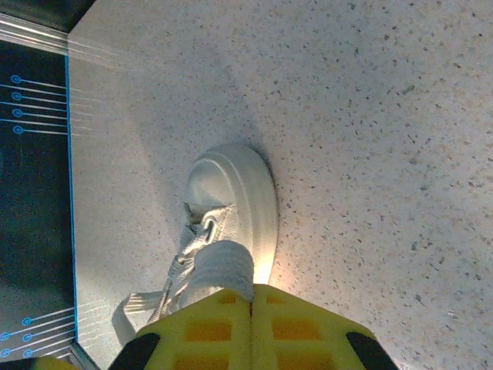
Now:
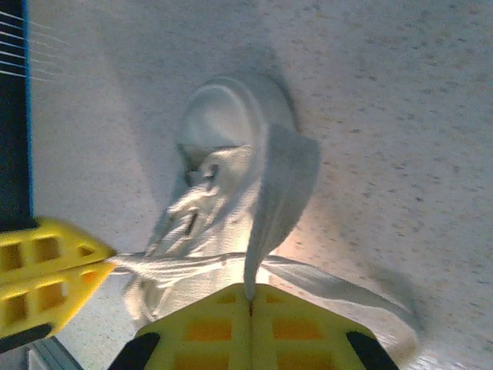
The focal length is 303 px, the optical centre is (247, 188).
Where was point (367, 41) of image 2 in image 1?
[315, 119]
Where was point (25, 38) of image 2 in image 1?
[67, 102]
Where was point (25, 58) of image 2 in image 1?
[67, 118]
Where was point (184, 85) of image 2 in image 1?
[189, 147]
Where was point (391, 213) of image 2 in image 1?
[342, 251]
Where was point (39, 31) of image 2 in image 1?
[79, 96]
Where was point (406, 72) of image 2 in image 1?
[342, 144]
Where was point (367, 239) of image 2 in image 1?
[327, 272]
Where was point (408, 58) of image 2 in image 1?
[343, 133]
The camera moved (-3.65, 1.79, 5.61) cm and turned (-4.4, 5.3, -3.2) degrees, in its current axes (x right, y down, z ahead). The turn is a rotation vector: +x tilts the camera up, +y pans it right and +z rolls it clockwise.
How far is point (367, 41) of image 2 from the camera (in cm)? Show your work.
Match in image 1: (315, 119)
Lens distortion: small
Without the rotation = (315, 119) rotated by (4.4, -5.3, 3.2) degrees = (292, 99)
Parallax in x = 292 - 367 = -75 px
Pixels from centre = 292 - 247 = 45 px
Depth = (focal length * move right - pixels from centre * move ahead) / parallax = (303 * (-3.65) - 45 * 5.61) / (-75) = (-1105.95 - 252.45) / (-75) = -1358.4 / (-75) = 18.1 cm
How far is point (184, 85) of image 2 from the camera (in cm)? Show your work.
Match in image 1: (189, 147)
Lens distortion: small
Without the rotation = (189, 147) rotated by (4.4, -5.3, 3.2) degrees = (161, 118)
Parallax in y = 118 - 85 = 33 px
Pixels from centre = 118 - 188 = -70 px
Depth = (focal length * move down - pixels from centre * move ahead) / parallax = (303 * 1.79 - (-70) * 5.61) / 33 = (542.37 - (-392.7)) / 33 = 935.07 / 33 = 28.3 cm
